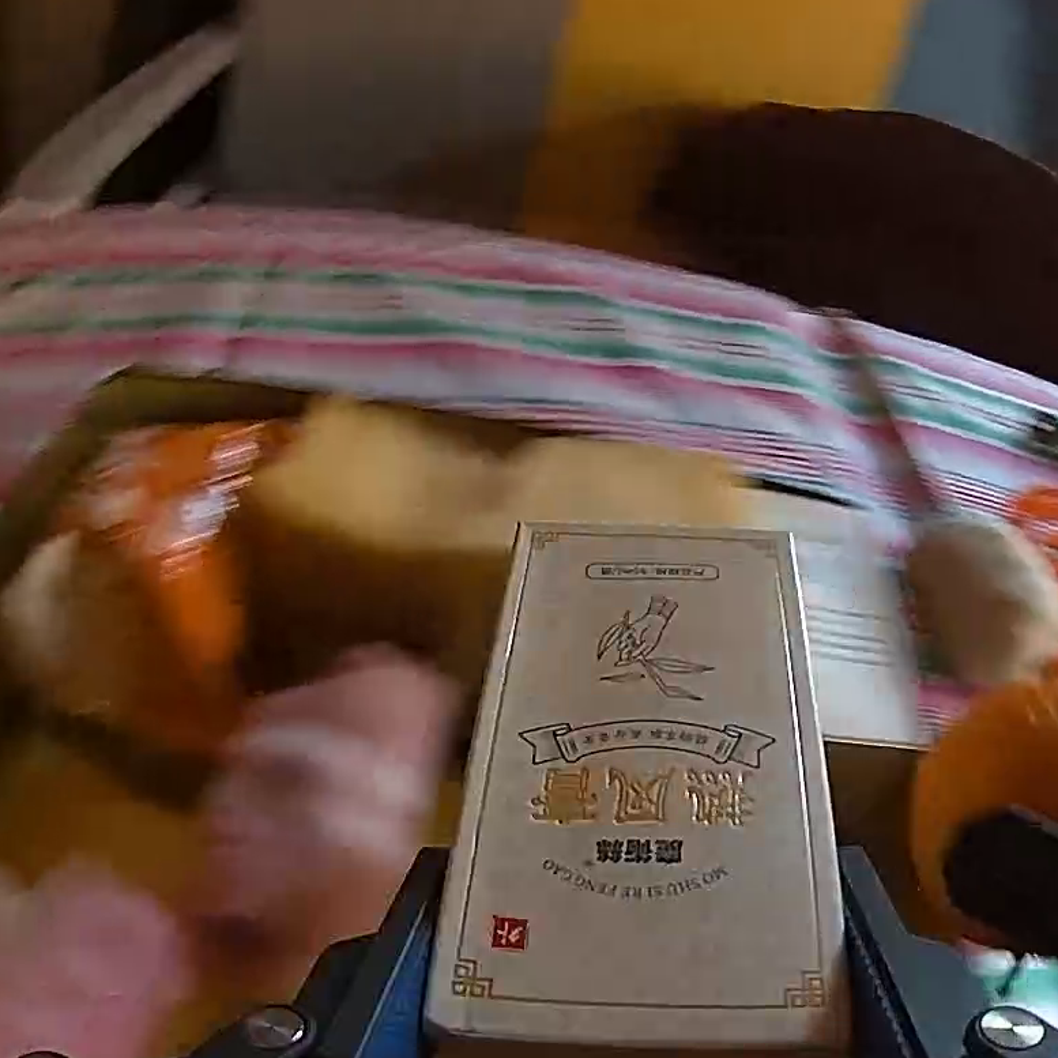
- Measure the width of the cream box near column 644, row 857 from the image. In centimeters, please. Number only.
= 4.8
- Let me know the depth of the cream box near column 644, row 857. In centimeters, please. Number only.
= 10.3
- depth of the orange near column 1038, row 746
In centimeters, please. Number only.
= 13.2
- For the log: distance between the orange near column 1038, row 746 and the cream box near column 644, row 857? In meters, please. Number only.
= 0.074
